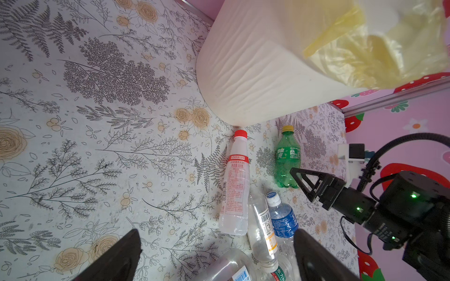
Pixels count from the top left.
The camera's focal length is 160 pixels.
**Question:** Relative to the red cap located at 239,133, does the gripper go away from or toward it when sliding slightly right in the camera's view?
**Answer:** toward

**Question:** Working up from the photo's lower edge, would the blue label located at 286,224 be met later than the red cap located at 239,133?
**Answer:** no

